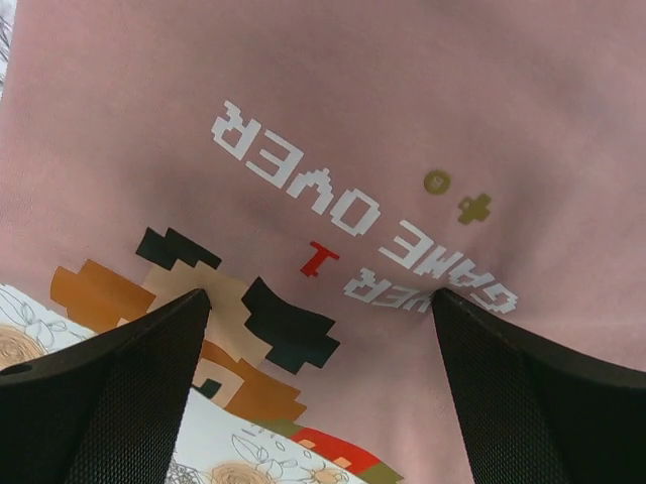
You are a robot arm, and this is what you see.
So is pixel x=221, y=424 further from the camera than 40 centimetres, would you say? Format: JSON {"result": false}
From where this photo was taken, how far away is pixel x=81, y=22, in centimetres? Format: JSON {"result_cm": 10.8}
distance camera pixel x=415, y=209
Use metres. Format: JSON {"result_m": 0.118}
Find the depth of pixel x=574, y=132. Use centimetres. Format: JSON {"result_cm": 10.8}
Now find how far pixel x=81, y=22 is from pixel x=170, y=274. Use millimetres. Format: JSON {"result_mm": 81}
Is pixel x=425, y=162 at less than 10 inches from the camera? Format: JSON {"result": true}
